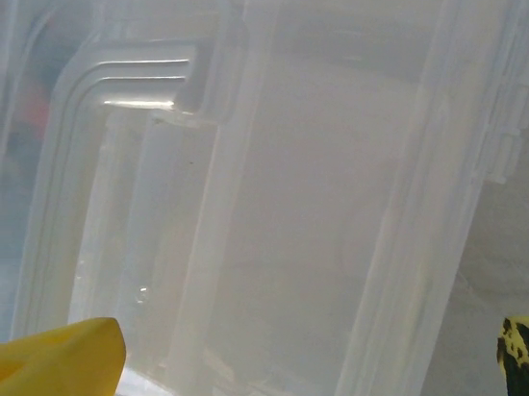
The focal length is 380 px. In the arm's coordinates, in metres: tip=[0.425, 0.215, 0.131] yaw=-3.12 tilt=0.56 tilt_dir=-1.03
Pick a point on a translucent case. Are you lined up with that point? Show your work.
Translucent case: at (253, 149)
Spot straight below the gripper: (371, 265)
Gap right in the image ~ -0.068 m
Gap up in the image ~ 0.065 m
Image right, in the arm's axes = (cos(yaw), sin(yaw)) = (cos(-3.12), sin(-3.12)) = (-1.000, -0.022)
Image up, in the arm's axes = (-sin(yaw), cos(yaw)) = (0.022, -1.000)
Move = gap right * image right + gap up * image up = -0.068 * (-1.000, -0.022) + 0.065 * (0.022, -1.000) = (0.069, -0.064) m
Goal = tip + move = (0.425, 0.215) + (0.069, -0.064) = (0.494, 0.151) m
Distance to move = sqrt(0.069**2 + (-0.064)**2) = 0.094 m
Lined up (within 0.02 m)? 0.094 >= 0.02, so no
